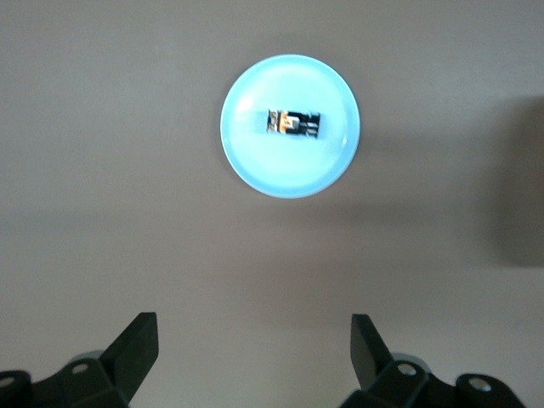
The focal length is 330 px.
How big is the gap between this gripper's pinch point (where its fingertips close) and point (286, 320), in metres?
0.393

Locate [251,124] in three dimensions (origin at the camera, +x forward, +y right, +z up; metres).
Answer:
(0.452, -0.032, 0.114)

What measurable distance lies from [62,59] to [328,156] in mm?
380

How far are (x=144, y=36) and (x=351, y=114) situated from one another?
0.955ft

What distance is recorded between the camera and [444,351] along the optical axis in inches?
21.87

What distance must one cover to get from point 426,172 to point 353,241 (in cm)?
14.6

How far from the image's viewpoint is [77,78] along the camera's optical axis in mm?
440

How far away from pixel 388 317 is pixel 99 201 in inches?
19.20

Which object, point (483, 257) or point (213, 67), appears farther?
point (483, 257)

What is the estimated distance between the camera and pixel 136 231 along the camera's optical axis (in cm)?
49.7

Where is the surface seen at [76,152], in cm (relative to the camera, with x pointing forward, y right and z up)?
(46.5, -28.3, 7.8)

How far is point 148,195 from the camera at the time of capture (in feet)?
1.581

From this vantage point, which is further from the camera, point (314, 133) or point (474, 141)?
point (474, 141)

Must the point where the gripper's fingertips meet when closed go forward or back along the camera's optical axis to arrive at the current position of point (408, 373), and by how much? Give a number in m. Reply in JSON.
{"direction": "back", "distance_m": 0.062}

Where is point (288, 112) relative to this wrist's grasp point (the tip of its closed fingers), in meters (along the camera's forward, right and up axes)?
(0.257, 0.028, 0.184)

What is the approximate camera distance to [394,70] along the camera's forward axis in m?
0.440

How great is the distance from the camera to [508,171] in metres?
0.475

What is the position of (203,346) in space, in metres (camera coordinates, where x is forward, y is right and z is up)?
(0.551, -0.119, -0.233)

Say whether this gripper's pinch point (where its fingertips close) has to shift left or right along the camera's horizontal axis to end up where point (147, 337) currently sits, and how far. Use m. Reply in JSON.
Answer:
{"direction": "left", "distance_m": 0.044}

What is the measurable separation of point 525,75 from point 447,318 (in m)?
0.378

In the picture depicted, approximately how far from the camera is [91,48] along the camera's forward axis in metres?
0.430

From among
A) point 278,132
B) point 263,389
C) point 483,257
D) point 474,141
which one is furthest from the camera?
point 263,389

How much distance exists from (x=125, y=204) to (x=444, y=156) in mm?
469

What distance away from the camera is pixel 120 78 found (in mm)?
440

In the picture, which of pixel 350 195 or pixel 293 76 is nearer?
pixel 293 76

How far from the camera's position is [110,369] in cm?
11.3

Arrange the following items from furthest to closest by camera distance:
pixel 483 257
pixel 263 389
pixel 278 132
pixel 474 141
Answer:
1. pixel 263 389
2. pixel 483 257
3. pixel 474 141
4. pixel 278 132
